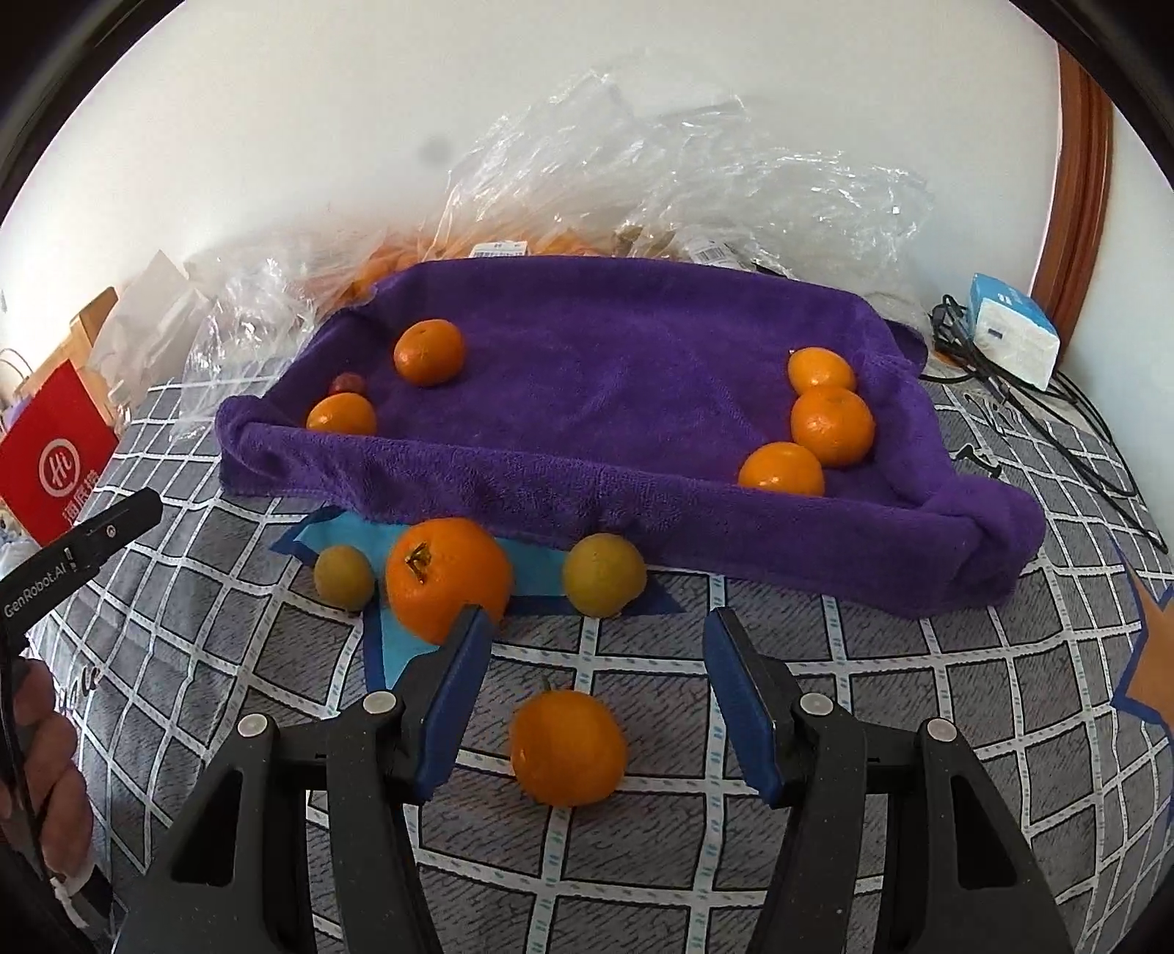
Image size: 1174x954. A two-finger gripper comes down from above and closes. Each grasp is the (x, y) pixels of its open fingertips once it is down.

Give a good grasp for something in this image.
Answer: [[373, 376], [498, 358]]

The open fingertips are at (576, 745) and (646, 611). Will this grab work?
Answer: No

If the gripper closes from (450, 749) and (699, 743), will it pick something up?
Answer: Yes

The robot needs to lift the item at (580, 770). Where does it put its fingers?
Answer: [[486, 795], [649, 708]]

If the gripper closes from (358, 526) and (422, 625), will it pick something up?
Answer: No

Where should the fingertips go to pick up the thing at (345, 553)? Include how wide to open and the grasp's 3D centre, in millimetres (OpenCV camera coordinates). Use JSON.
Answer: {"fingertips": [[338, 632], [360, 538]], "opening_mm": 42, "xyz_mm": [-93, 31, 151]}

